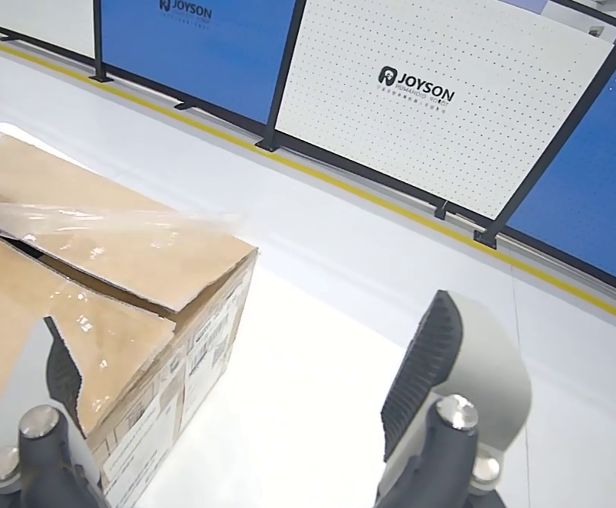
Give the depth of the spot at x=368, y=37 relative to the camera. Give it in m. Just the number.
2.11

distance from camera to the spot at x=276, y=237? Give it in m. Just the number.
1.69

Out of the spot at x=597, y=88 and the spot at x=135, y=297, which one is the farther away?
spot at x=597, y=88

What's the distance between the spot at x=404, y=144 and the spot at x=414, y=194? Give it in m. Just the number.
0.31

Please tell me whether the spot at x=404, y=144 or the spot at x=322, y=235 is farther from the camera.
spot at x=404, y=144

